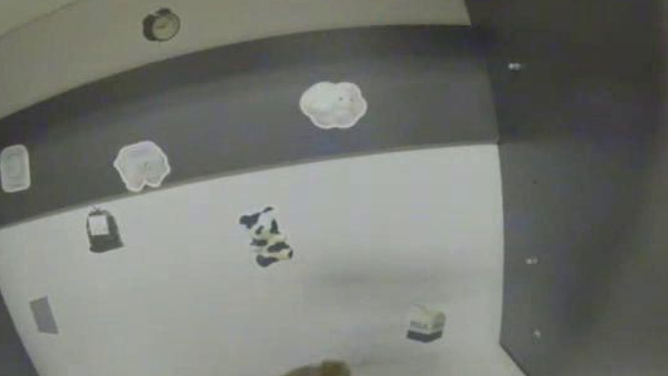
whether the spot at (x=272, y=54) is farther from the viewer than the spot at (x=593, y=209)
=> yes
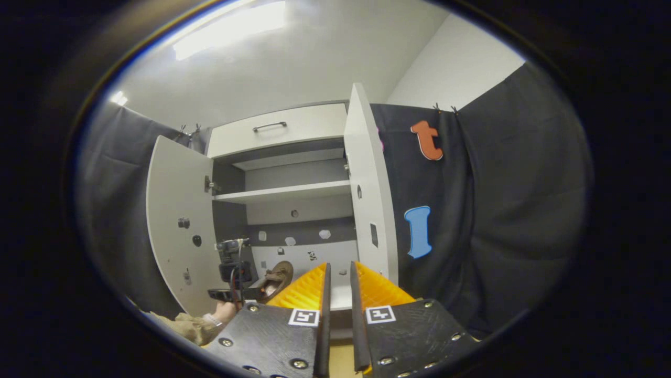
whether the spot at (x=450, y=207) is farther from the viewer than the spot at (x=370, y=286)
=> yes
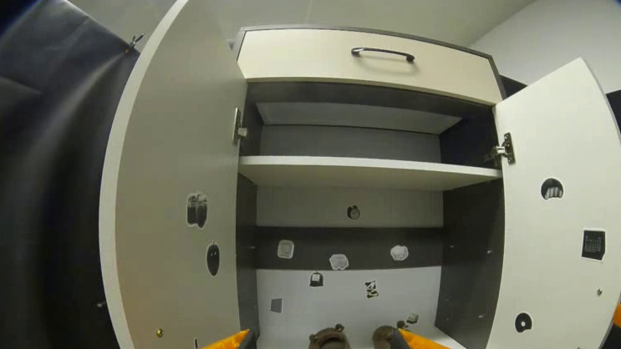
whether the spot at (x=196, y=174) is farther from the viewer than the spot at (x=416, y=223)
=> no
